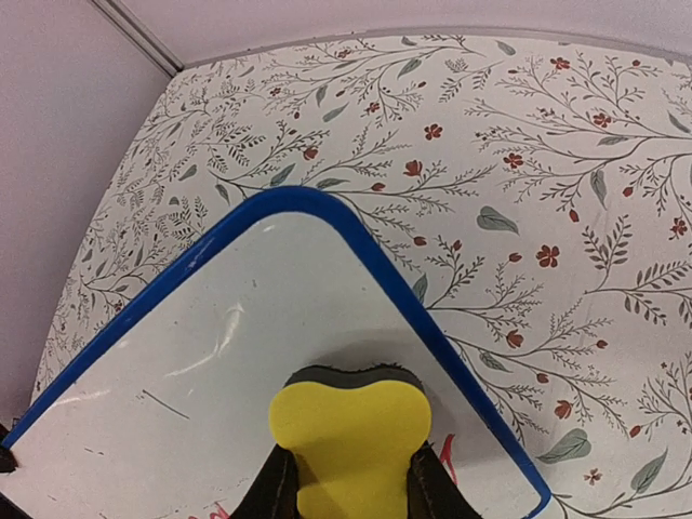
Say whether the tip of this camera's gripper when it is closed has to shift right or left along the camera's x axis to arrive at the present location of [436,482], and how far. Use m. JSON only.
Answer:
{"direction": "right", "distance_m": 0.018}

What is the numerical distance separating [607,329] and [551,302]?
0.138ft

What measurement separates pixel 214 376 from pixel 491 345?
17.4cm

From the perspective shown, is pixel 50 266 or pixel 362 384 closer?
pixel 362 384

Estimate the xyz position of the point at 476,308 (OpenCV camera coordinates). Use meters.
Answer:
(0.084, 0.033, 0.231)

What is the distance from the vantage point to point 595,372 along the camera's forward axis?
0.184 metres

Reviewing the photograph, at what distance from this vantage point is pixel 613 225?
0.686 ft

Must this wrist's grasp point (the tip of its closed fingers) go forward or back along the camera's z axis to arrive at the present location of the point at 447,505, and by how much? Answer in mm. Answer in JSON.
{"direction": "back", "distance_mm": 34}

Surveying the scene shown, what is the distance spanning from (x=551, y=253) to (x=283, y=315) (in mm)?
197

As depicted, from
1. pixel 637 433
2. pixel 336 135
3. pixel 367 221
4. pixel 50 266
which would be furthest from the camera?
pixel 50 266

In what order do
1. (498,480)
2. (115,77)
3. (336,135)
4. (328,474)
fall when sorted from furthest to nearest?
(115,77)
(336,135)
(498,480)
(328,474)

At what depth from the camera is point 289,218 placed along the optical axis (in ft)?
0.311

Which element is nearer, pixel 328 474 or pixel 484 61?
pixel 328 474

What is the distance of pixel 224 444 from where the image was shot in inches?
4.62

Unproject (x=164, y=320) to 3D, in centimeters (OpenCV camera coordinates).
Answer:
(-5.6, 1.9, 10.3)

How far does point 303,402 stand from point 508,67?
0.336 metres

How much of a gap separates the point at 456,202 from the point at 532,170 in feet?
0.212

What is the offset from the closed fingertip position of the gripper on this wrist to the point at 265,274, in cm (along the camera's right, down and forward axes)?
(-2.4, -4.8, 0.6)

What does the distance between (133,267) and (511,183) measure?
1.349 ft

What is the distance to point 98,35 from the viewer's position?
1.496 feet

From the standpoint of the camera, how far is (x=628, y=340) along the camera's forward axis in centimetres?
18.1

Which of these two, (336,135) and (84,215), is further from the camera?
(84,215)

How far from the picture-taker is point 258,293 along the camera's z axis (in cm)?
10.1

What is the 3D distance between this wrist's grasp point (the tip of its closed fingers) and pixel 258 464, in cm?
5.1

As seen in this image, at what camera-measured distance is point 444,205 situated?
266 millimetres

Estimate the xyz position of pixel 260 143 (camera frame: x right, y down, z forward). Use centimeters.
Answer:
(-9.4, -12.3, 37.6)

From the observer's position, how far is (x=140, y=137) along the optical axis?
51.8 cm
